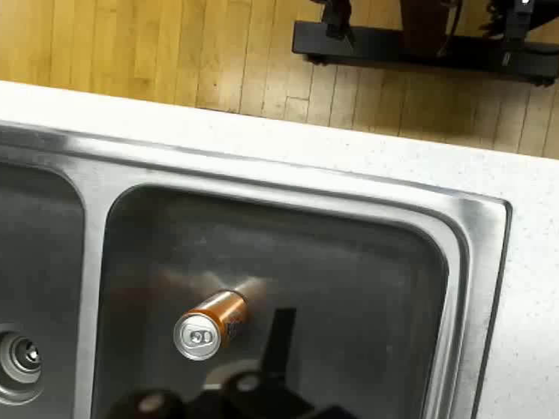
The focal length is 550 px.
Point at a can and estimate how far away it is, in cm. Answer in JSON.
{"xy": [209, 323], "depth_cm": 61.6}
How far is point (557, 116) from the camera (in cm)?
132.5
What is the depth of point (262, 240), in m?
0.683
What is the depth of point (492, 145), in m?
1.352
